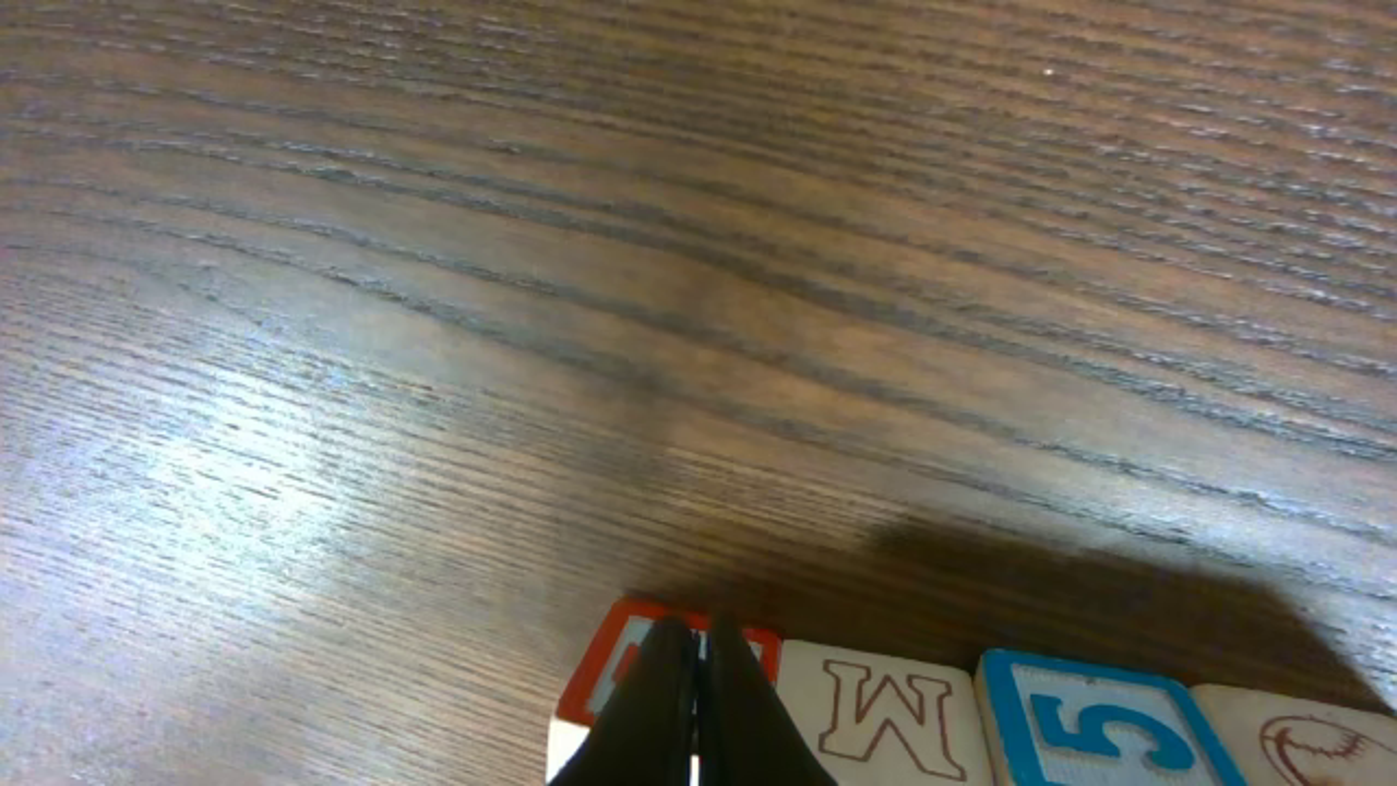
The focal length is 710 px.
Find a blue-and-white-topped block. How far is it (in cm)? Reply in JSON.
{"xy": [1094, 723], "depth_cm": 9.8}
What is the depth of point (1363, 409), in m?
0.091
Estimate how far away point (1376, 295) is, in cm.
8.7
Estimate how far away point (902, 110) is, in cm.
9.2
